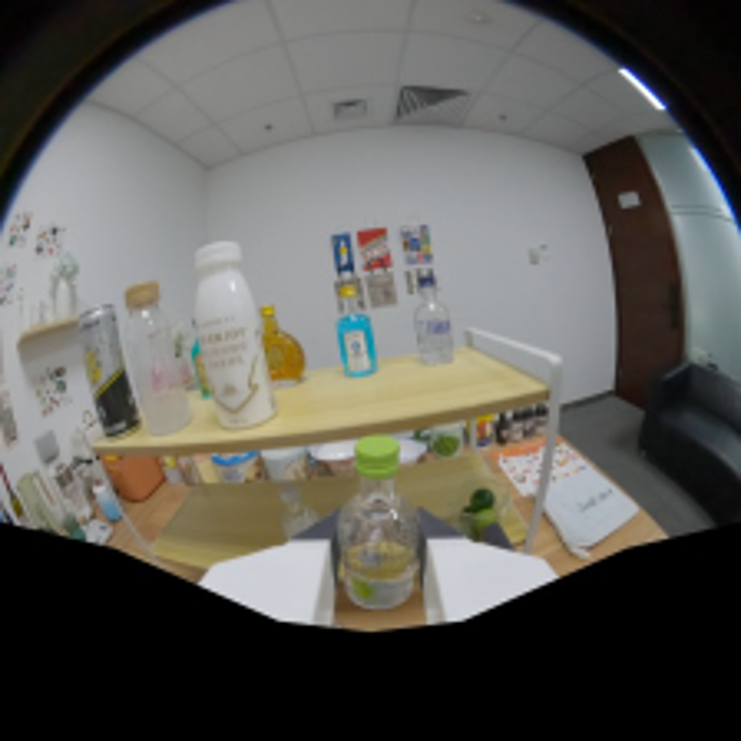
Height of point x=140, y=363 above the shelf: 7.0 cm
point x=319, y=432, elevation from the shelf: 0.0 cm
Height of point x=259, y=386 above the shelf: 3.0 cm
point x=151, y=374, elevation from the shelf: 5.8 cm
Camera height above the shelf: 7.8 cm
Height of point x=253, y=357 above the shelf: 5.3 cm
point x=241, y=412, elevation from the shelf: 1.5 cm
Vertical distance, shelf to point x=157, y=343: 8.3 cm
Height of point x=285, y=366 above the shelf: 2.4 cm
